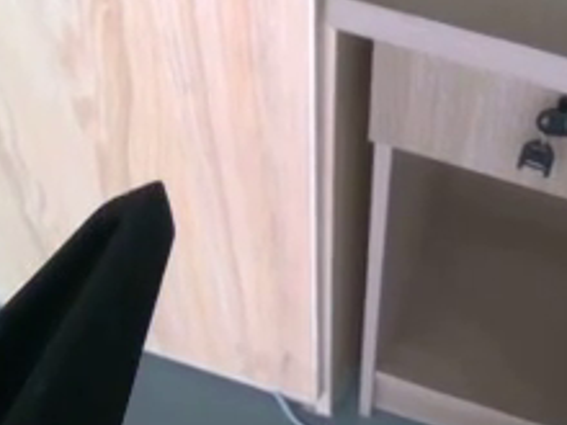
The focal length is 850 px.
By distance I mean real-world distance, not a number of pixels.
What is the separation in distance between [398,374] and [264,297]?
225 millimetres

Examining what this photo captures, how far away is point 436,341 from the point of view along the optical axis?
1.036 m

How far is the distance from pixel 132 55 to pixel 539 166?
0.326m

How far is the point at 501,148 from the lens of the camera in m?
0.621

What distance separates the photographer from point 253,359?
100.8cm

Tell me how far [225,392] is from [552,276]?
45.9cm

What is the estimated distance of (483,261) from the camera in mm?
1105

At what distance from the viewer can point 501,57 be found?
0.548m

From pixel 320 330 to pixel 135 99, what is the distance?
0.325 m

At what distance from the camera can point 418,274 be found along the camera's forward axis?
1076 millimetres

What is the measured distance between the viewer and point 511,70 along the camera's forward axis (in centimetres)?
55.1

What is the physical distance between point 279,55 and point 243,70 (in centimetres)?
3.8

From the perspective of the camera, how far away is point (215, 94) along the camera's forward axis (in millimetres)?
688

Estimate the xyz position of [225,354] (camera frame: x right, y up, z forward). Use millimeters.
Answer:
(-65, -168, 1022)

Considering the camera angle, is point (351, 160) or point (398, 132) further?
point (351, 160)

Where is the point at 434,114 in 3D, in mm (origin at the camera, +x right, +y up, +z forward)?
(112, 72, 625)

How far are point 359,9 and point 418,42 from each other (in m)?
0.045

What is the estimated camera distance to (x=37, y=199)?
2.981 ft

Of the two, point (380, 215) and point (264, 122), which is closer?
point (264, 122)

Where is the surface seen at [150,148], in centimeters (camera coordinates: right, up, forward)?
(-11.2, 5.5, 77.3)
